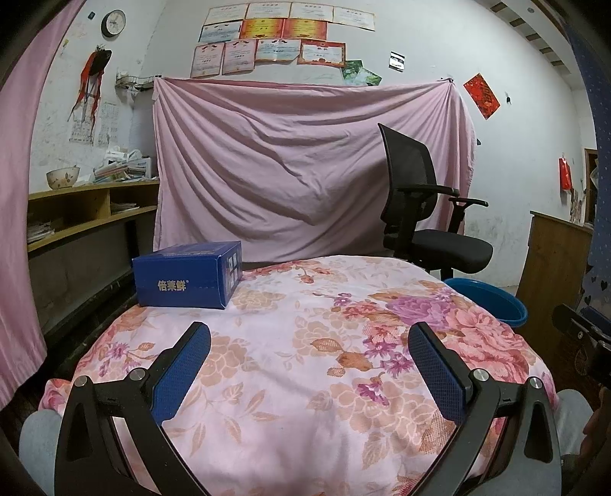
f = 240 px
- For this image, determine the depth of the point at (277, 301). I need it in mm.
- About 343 mm
- How far is it from the point at (415, 75) over to the point at (223, 112), in mm?
- About 1238 mm
- how much deeper in the frame is the point at (415, 75) than the point at (318, 374)
I need it in mm.
- About 874 mm
